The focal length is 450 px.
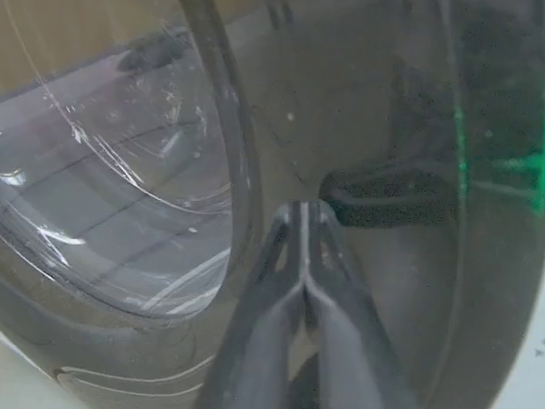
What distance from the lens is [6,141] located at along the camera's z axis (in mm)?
349

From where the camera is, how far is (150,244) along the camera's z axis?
1.003ft

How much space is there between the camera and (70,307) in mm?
311

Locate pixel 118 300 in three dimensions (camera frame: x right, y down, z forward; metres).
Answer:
(-0.099, 0.062, 0.294)

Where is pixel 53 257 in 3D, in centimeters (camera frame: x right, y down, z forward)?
(-15.8, 3.8, 33.0)

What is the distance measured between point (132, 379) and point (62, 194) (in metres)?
0.153

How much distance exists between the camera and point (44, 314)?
32.1cm

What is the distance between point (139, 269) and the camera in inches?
11.83

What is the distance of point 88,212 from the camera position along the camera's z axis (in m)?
0.339

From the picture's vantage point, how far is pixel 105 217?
333 mm

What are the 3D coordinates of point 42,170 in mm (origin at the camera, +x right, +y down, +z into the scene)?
(-178, -27, 350)

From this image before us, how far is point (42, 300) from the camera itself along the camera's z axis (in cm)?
32.2

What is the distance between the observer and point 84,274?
0.318 m
